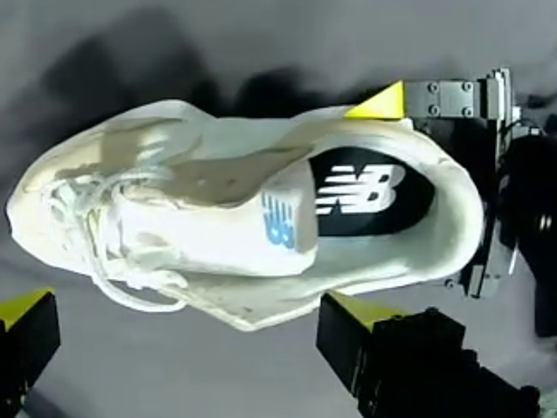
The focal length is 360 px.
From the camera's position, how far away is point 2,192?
0.246 metres

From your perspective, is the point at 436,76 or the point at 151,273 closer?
the point at 151,273

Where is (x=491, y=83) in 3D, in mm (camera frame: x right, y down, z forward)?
(121, -63, 167)

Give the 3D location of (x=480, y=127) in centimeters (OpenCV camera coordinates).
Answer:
(15.4, -5.4, 23.6)

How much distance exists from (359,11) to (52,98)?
0.756 ft

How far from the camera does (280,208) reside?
161mm

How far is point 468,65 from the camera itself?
223 millimetres

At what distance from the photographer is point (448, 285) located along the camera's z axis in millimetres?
212

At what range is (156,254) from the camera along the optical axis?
0.176 m

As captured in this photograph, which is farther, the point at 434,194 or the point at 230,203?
the point at 434,194

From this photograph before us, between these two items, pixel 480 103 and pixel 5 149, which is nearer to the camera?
pixel 480 103

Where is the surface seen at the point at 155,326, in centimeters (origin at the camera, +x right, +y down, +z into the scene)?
(-10.1, 10.3, 28.7)

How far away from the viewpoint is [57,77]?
0.714ft

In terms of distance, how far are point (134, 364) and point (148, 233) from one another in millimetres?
199

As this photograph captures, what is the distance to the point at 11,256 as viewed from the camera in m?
0.266

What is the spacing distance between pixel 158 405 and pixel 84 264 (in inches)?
8.66

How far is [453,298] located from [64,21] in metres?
0.383

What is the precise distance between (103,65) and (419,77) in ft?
0.724

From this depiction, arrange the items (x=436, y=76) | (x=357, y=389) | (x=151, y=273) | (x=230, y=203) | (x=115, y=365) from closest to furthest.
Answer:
(x=357, y=389) < (x=230, y=203) < (x=151, y=273) < (x=436, y=76) < (x=115, y=365)

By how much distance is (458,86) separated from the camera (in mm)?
176

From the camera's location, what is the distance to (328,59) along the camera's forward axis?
0.222 m

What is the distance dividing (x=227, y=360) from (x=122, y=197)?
19.8 cm

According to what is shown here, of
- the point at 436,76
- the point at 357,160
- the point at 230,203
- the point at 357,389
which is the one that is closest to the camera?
the point at 357,389
